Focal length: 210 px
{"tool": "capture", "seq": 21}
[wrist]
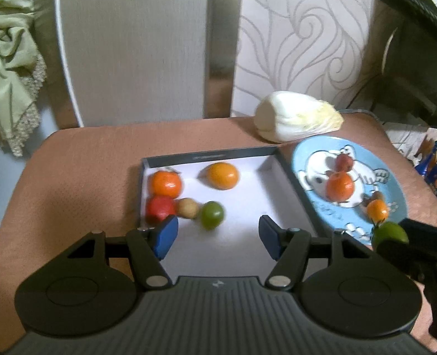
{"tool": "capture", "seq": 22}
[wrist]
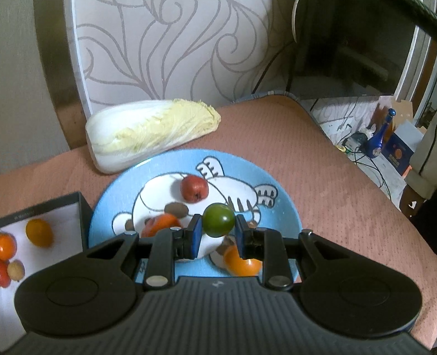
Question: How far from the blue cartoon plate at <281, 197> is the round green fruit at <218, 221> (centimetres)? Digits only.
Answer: 9.6

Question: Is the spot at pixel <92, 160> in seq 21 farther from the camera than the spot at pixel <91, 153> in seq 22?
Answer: yes

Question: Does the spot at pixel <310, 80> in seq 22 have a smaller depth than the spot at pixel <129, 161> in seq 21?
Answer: no

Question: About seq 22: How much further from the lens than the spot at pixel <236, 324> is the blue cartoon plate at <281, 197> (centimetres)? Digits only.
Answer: 16.5

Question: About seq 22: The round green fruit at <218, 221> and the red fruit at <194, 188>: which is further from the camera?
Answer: red fruit

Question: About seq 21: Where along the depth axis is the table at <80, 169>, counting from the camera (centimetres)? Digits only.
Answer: 26.1

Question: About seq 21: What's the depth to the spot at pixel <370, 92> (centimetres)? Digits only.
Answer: 45.1

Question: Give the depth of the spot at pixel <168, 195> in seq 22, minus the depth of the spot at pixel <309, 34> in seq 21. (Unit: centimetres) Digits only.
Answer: -13.6

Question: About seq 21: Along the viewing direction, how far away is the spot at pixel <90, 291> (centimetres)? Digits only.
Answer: 5.0

